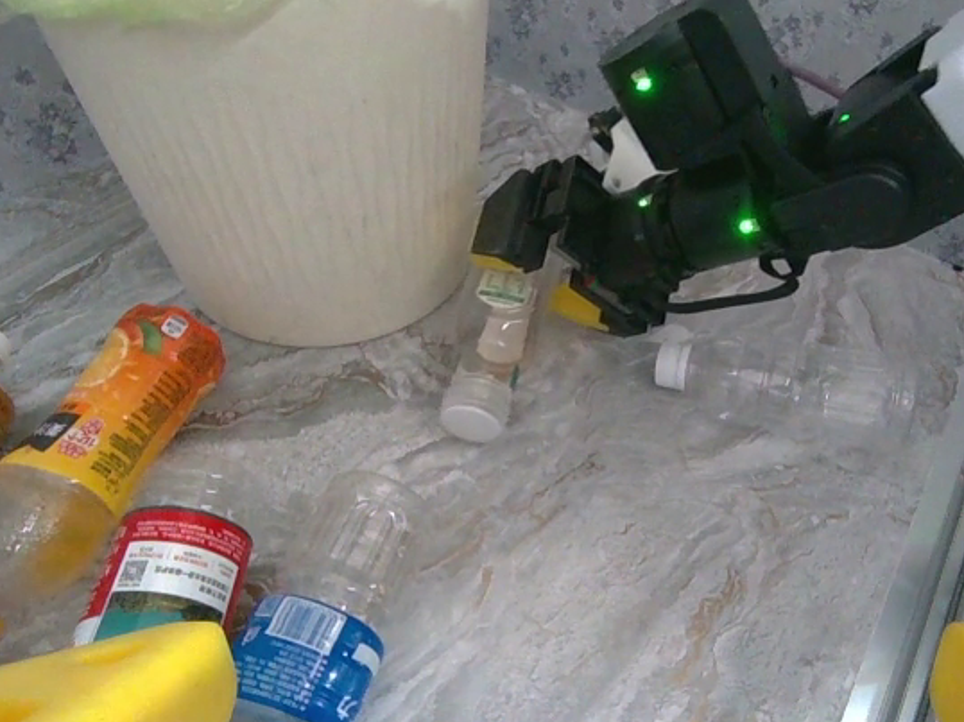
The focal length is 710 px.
Input: Would you say the bin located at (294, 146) is left or right of the gripper? Answer in a sentence.
Output: To center on the bin, the arm must translate left.
Input: Would you say the orange bottle located at (63, 488) is left or right of the gripper? Answer in a sentence.
Output: To center on the orange bottle located at (63, 488), the arm must translate left.
Input: Does the TCP fall short of the bin after 8 inches along its heading? Reply YES or NO.
Output: YES
